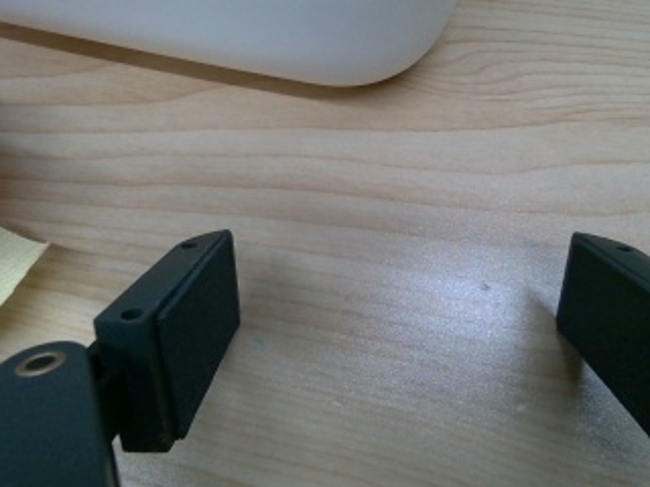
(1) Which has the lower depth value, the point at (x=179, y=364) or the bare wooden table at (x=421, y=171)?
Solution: Pretty sure it's the point at (x=179, y=364).
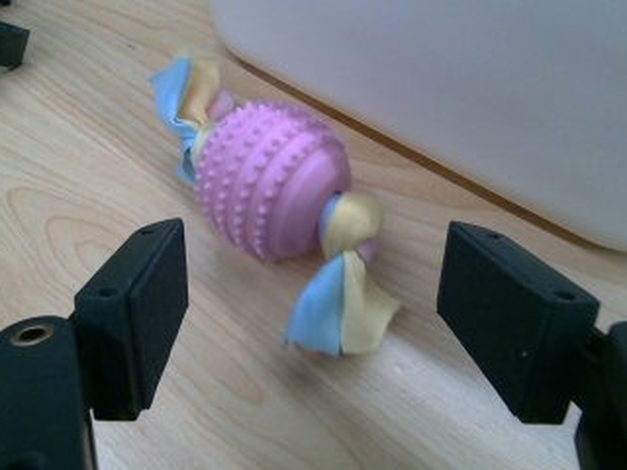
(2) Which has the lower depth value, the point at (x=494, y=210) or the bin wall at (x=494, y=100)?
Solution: Pretty sure it's the bin wall at (x=494, y=100).
